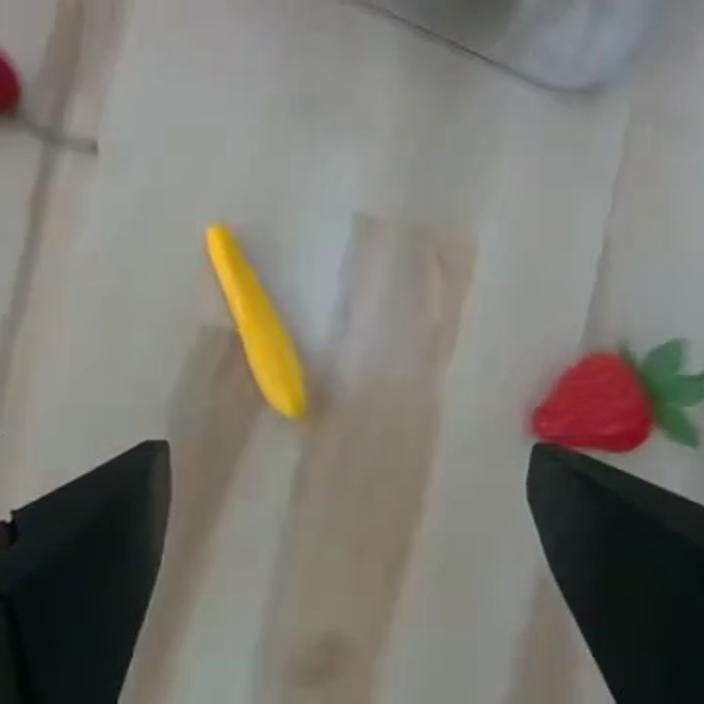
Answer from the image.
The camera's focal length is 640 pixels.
Which way must the camera pan, right or left, for the strawberry seen at (616, 397) to arrive at the middle of the frame?
Answer:
Right.
To grab the strawberry seen at (616, 397), should the gripper head left or right in the camera's view?
Answer:
Right.
